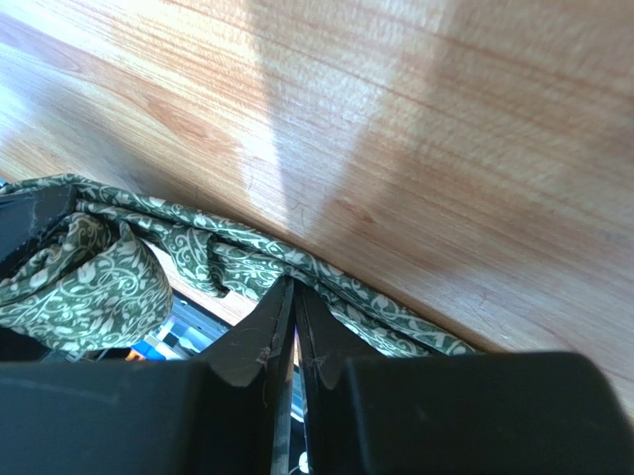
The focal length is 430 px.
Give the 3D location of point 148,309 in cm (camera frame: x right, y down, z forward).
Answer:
(-6.6, 2.8, 16.3)

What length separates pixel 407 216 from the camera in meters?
0.085

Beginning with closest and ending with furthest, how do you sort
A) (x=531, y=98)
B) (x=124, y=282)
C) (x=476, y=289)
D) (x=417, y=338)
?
(x=531, y=98) < (x=476, y=289) < (x=417, y=338) < (x=124, y=282)

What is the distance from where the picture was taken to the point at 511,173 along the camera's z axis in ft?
0.203

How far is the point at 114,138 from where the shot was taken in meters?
0.140

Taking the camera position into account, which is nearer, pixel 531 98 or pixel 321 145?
pixel 531 98

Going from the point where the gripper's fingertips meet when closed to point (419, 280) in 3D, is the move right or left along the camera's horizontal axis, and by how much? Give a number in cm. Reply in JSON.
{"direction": "right", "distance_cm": 3.1}

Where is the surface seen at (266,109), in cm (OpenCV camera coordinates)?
(-1.0, -2.5, 8.1)

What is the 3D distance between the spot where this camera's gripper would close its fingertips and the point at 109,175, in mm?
100

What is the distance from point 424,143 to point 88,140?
139 mm

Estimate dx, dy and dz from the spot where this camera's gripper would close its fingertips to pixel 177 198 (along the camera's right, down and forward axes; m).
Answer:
(-0.046, -0.031, 0.006)

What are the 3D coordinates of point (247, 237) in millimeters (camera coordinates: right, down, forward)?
(-22, 0, 133)

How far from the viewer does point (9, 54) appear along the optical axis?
0.427 feet

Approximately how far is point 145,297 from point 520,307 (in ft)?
0.421

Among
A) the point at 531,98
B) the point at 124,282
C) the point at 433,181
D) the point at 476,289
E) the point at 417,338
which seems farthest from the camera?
the point at 124,282

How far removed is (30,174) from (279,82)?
303 millimetres

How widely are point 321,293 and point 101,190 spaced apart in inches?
3.52

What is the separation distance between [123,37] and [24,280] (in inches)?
3.58

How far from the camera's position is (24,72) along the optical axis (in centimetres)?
13.6

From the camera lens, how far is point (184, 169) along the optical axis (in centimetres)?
12.8

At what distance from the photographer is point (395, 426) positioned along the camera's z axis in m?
0.031

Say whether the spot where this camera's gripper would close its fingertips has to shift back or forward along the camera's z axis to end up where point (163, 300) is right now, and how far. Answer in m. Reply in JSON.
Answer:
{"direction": "forward", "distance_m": 0.020}

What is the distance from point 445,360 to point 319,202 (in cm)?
6.8

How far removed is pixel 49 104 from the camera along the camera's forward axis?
148 mm

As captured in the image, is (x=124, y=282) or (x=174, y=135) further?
(x=124, y=282)

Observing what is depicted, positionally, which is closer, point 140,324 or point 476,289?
point 476,289

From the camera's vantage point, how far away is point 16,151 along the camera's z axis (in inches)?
10.08
